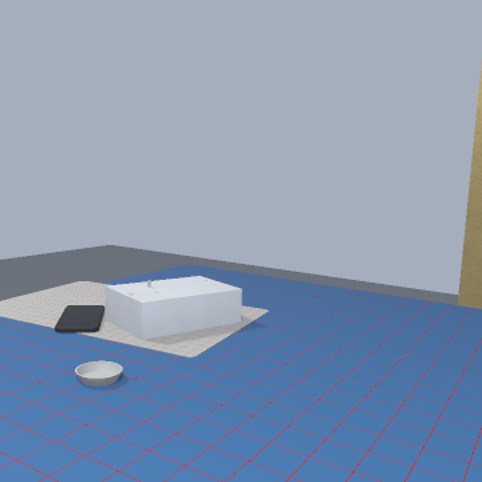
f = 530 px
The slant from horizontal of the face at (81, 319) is 0 degrees.
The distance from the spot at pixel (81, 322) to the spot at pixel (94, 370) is 20.1 centimetres.
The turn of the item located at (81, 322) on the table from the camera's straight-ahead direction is 11 degrees.
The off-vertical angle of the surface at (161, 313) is 0 degrees.
